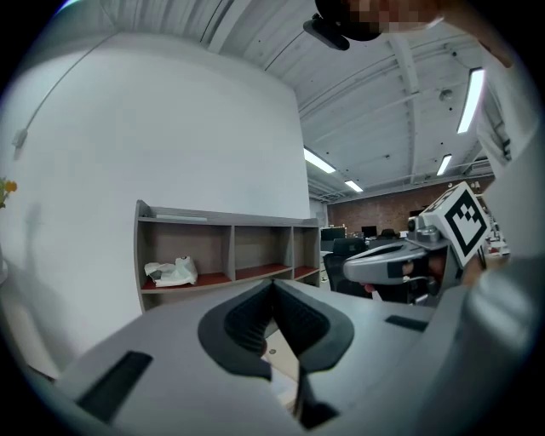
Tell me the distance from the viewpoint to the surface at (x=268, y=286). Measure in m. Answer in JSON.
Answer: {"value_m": 0.100}
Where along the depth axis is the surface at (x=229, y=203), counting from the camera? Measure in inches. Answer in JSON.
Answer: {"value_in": 23.8}
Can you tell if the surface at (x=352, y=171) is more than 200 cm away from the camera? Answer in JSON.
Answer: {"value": true}
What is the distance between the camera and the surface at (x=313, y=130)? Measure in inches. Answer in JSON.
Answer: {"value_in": 75.5}
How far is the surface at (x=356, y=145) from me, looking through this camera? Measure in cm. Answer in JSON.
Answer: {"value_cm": 214.2}
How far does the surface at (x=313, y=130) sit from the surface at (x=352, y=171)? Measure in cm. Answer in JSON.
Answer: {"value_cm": 210.9}
